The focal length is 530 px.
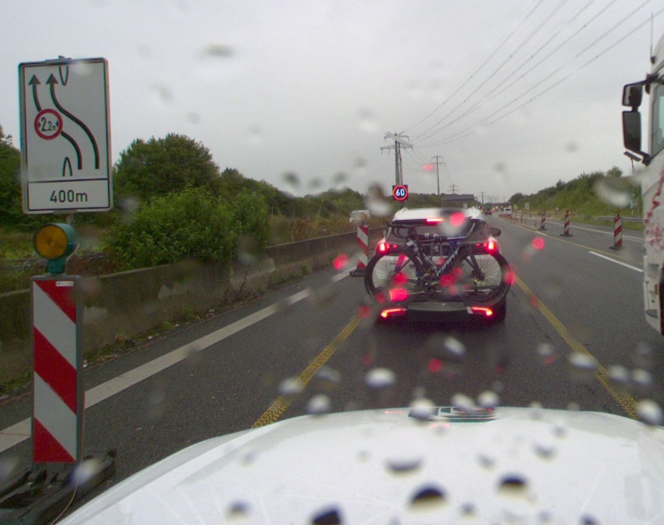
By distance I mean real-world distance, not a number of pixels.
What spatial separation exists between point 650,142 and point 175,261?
6561 mm

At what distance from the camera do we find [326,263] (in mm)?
14809

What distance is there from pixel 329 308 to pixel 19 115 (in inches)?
192

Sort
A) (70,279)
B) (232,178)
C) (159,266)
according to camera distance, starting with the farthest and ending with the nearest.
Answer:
(232,178) > (159,266) > (70,279)

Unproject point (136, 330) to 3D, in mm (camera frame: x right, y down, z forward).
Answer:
(-1105, 381, 3523)

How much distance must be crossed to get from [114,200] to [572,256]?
1288 centimetres

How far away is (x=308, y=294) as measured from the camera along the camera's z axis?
10020 mm

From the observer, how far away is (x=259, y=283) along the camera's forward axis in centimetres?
1071

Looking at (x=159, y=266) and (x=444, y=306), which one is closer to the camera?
(x=444, y=306)

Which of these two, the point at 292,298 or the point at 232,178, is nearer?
the point at 292,298

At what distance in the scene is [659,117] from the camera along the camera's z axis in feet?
14.6

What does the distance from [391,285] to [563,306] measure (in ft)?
9.78

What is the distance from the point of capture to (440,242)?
6123mm

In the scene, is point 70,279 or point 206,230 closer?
point 70,279

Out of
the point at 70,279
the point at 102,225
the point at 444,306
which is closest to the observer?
the point at 70,279

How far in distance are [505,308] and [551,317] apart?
757 millimetres

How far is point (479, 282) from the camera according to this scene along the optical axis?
621 cm

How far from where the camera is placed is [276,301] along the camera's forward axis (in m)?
9.66

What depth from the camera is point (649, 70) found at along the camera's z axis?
13.9ft

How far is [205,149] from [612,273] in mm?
69380

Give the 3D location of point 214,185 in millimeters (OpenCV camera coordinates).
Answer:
(-14630, -10212, 73636)

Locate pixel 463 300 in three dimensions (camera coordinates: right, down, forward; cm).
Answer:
(150, 43, 579)

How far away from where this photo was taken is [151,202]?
1006cm
